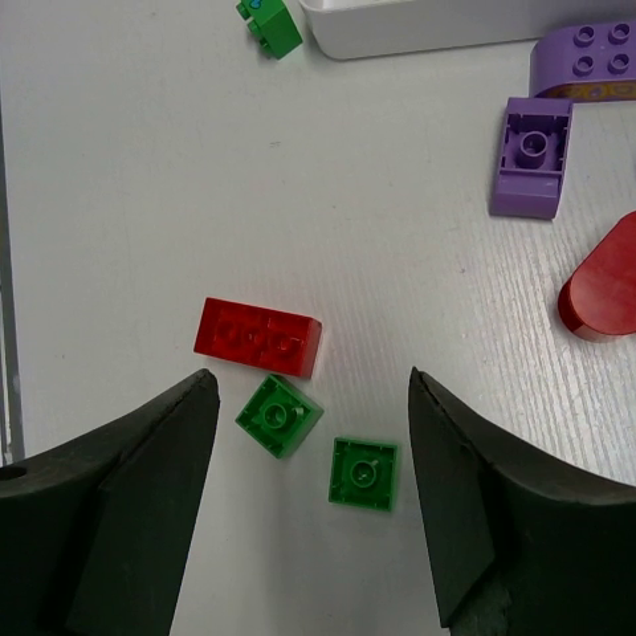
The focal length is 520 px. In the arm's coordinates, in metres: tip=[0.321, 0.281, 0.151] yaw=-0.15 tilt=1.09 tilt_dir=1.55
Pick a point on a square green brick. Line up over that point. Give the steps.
Square green brick: at (278, 416)
Spot straight below the gripper: (380, 402)
Error right in the picture ≈ -0.053 m
Error up in the picture ≈ -0.008 m
Picture right, in the arm's axes = (cos(yaw), sin(yaw)) = (cos(-0.15), sin(-0.15)) = (0.989, -0.149)
Picture up, in the arm's axes = (-sin(yaw), cos(yaw)) = (0.149, 0.989)
Move = error right × picture right + error up × picture up = -0.053 × (0.989, -0.149) + (-0.008) × (0.149, 0.989) = (-0.054, 0.000) m
Goal = tip + move = (0.321, 0.281) + (-0.054, 0.000) = (0.267, 0.281) m
Distance to move = √((-0.054)² + 0.000²) = 0.054 m
Lined up before moving (within 0.02 m)? 0.054 ≥ 0.02, so no
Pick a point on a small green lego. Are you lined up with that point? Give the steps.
Small green lego: at (270, 20)
Spot straight below the gripper: (380, 402)
Error right in the picture ≈ -0.058 m
Error up in the picture ≈ 0.217 m
Picture right, in the arm's axes = (cos(yaw), sin(yaw)) = (cos(-0.15), sin(-0.15)) = (0.989, -0.149)
Picture up, in the arm's axes = (-sin(yaw), cos(yaw)) = (0.149, 0.989)
Move = error right × picture right + error up × picture up = -0.058 × (0.989, -0.149) + 0.217 × (0.149, 0.989) = (-0.025, 0.223) m
Goal = tip + move = (0.321, 0.281) + (-0.025, 0.223) = (0.296, 0.504) m
Distance to move = √((-0.025)² + 0.223²) = 0.224 m
Lined up (within 0.02 m)? 0.224 ≥ 0.02, so no
